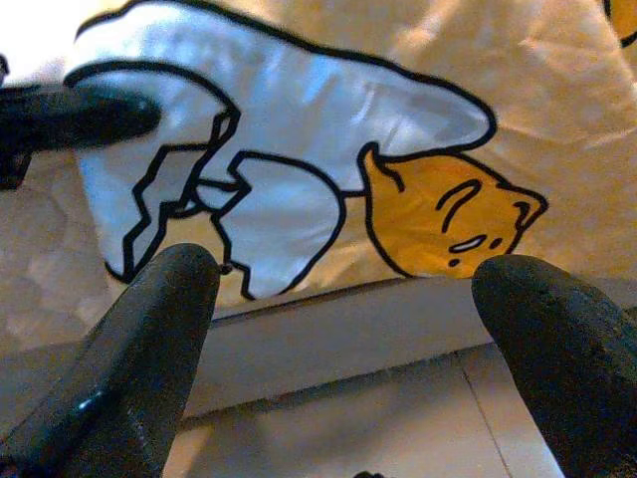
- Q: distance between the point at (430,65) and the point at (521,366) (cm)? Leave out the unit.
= 20.5
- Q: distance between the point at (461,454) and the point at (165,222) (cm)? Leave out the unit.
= 52.1
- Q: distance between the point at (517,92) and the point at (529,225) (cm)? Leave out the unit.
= 12.0
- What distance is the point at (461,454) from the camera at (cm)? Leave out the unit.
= 55.8
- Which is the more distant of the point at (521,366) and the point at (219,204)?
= point at (219,204)
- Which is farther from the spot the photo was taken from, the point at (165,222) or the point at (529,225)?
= point at (529,225)
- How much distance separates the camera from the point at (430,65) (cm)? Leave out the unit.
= 24.2
